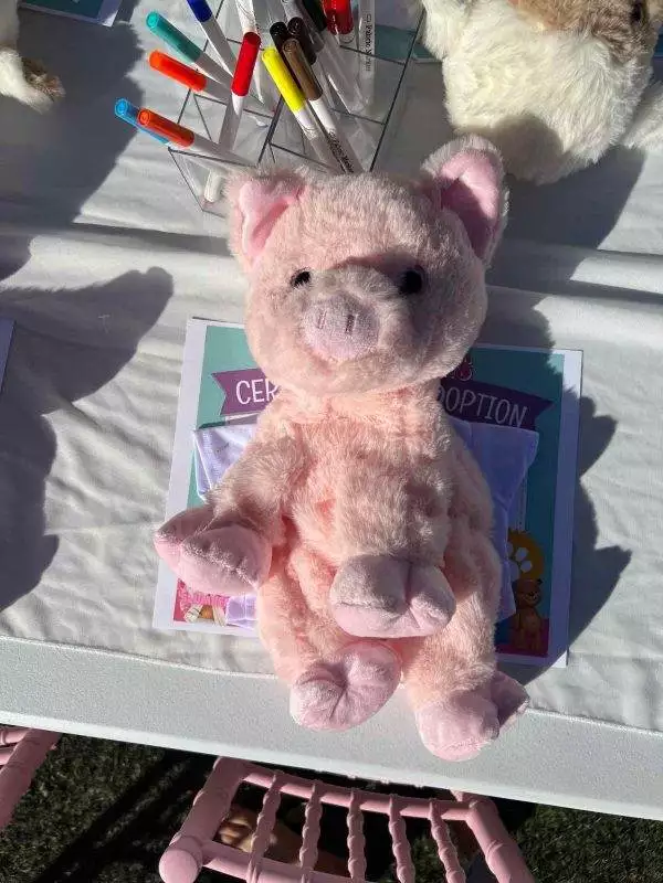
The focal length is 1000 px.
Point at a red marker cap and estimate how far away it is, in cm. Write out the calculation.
Location: (245, 63)
Edge pixels: (238, 94), (252, 31)
Size in the image = sqrt((252 - 238)**2 + (94 - 31)**2) = 65 px
Physical size ~ 4.7 cm
Distance from the camera = focal length * physical size / size in the image = 1000 * 4.7 / 65 = 72.3 cm
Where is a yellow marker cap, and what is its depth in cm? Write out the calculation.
Location: (283, 80)
Edge pixels: (266, 49), (300, 109)
Size in the image = sqrt((300 - 266)**2 + (109 - 49)**2) = 69 px
Physical size ~ 4.9 cm
Distance from the camera = focal length * physical size / size in the image = 1000 * 4.9 / 69 = 71.0 cm
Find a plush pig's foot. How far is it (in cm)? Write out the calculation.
Location: (390, 597)
Edge pixels: (330, 593), (454, 603)
Size in the image = sqrt((454 - 330)**2 + (603 - 593)**2) = 124 px
Physical size ~ 8.0 cm
Distance from the camera = focal length * physical size / size in the image = 1000 * 8.0 / 124 = 64.5 cm
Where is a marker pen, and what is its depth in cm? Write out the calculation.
Location: (233, 106)
Edge pixels: (211, 201), (253, 33)
Size in the image = sqrt((253 - 211)**2 + (201 - 33)**2) = 173 px
Physical size ~ 12.9 cm
Distance from the camera = focal length * physical size / size in the image = 1000 * 12.9 / 173 = 74.6 cm
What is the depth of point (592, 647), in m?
0.804
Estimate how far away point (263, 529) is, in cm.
69.3
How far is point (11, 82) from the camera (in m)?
0.849
